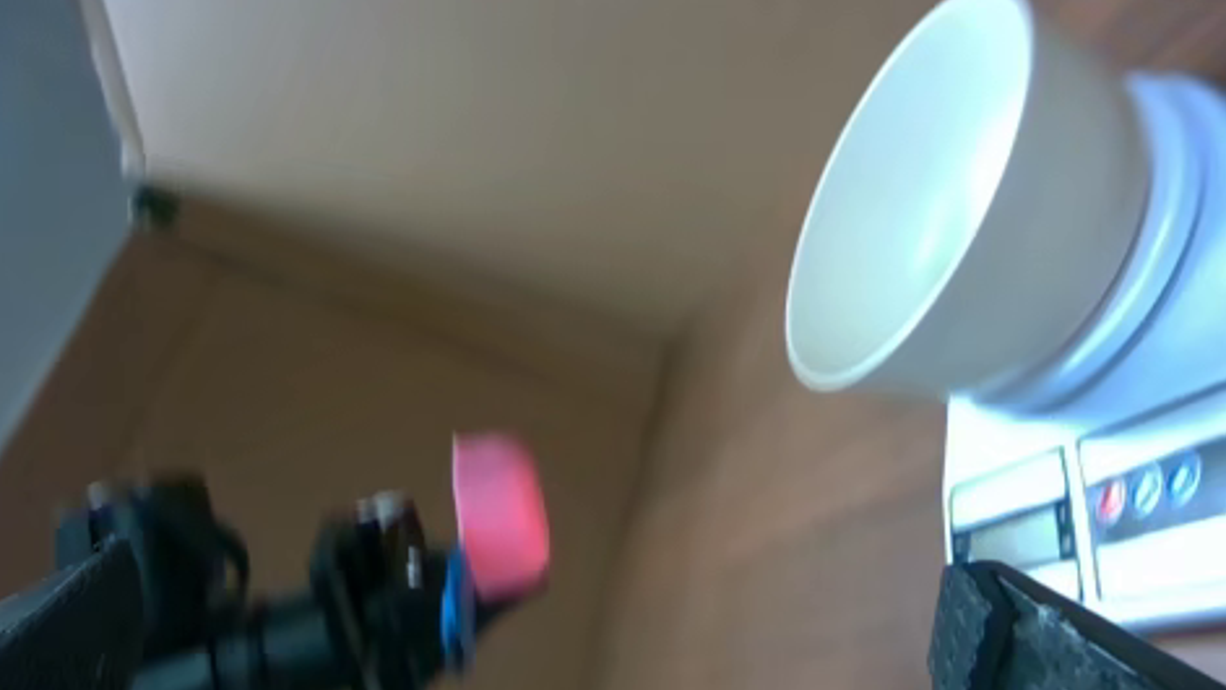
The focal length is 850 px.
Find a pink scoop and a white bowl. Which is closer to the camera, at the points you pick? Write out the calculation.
Pink scoop: pixel (498, 509), depth ≈ 37.7 cm
White bowl: pixel (995, 272), depth ≈ 26.3 cm
Compare the depths: 26.3 < 37.7
Closer: white bowl
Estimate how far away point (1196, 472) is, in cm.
24.9
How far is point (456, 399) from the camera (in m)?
1.069
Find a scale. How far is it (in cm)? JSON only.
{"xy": [1141, 485], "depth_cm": 26.6}
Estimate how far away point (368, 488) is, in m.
1.001
